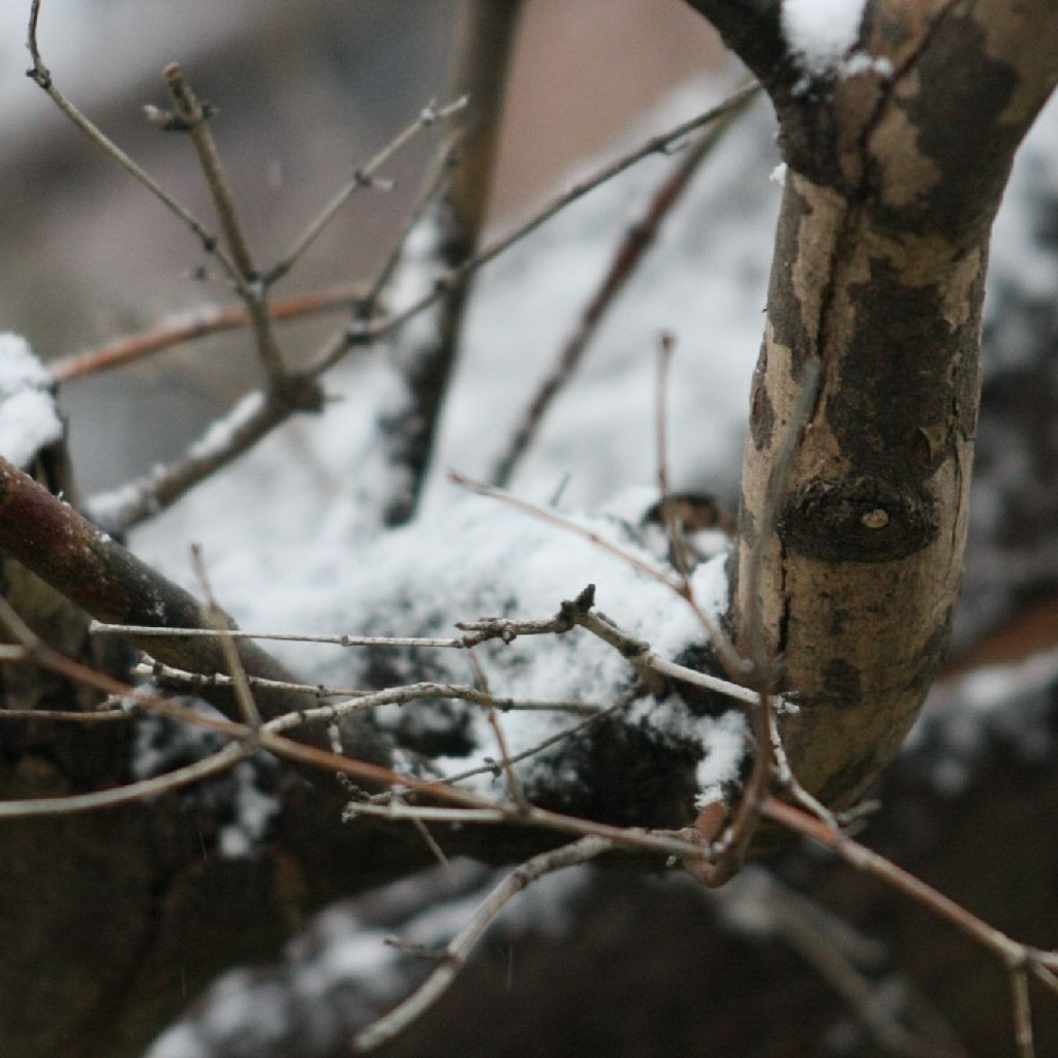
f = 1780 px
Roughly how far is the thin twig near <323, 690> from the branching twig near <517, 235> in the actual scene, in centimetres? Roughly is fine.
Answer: about 20 centimeters
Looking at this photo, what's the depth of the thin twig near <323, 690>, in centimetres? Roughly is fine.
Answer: about 43 centimeters
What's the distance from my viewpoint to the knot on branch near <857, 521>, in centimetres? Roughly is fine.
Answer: about 43 centimeters
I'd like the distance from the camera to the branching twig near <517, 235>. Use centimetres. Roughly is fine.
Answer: about 57 centimeters
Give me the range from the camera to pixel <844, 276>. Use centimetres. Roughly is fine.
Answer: about 40 centimeters
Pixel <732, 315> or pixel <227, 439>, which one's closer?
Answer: pixel <227, 439>
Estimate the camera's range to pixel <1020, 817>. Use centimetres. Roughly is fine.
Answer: about 79 centimeters
